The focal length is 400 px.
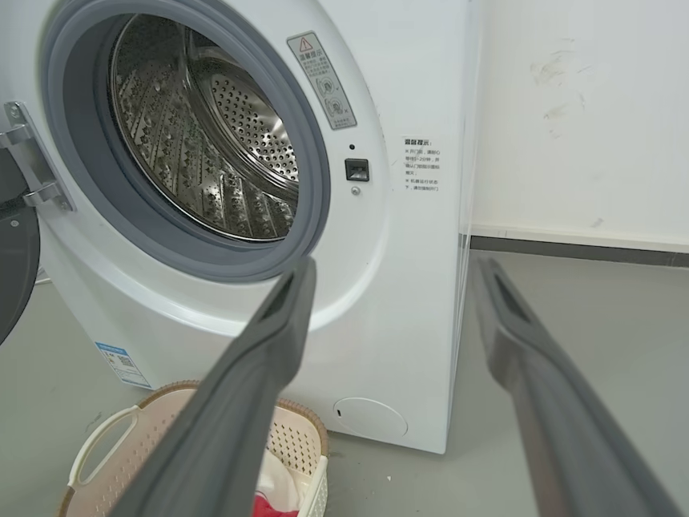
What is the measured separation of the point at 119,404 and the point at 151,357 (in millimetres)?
173

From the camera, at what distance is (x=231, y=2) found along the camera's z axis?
1.050 ft

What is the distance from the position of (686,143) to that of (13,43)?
1096 millimetres

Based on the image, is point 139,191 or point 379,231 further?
point 139,191

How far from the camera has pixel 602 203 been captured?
2.792 feet

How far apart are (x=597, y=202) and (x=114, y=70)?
94.7cm

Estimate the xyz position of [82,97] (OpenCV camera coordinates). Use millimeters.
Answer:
(-304, -187, 473)

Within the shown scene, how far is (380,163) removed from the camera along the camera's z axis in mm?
357

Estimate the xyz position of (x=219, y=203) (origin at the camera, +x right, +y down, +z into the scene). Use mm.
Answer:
(-242, -108, 791)

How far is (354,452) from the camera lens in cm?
64.2

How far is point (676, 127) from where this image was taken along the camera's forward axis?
715 millimetres

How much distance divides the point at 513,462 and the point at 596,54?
759mm

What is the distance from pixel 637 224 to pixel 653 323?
0.786 ft

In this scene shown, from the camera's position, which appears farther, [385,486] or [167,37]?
[167,37]

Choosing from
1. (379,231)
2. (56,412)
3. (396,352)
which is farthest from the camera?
(56,412)

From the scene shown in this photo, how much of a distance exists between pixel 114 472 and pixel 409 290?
473 millimetres

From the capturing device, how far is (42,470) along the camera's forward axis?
0.689 meters

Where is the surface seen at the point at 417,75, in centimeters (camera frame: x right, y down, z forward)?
(5.4, -13.8, 28.7)

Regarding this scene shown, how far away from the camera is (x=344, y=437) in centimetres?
66.3

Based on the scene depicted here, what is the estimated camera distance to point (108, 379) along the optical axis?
2.719 feet

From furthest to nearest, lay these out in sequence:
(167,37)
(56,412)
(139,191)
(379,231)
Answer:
1. (56,412)
2. (167,37)
3. (139,191)
4. (379,231)

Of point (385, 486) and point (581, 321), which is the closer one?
point (385, 486)

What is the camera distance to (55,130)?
1.542 feet
